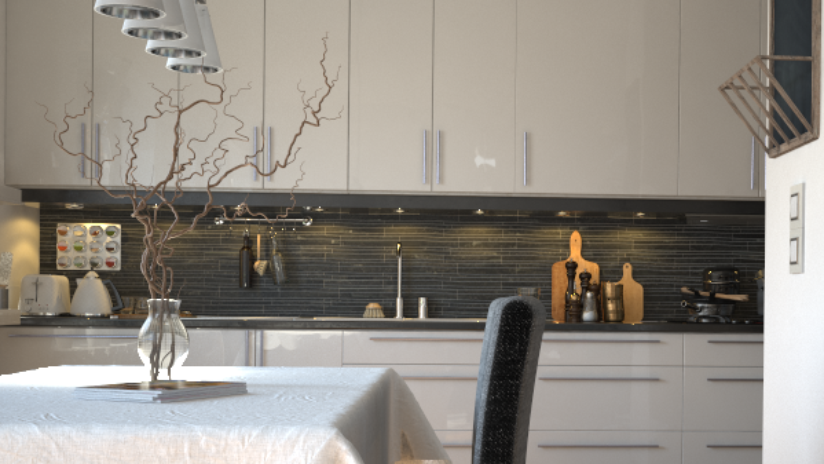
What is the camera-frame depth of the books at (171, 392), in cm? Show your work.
Opposite edges: (75, 391), (247, 391)
True span across the view ≈ 33.1 cm
Apparent span = 247 - 75 = 172 px
Focal length ≈ 1220 px
Depth = focal length · true span / apparent span = 1220 · 33.1 / 172 = 234.8 cm
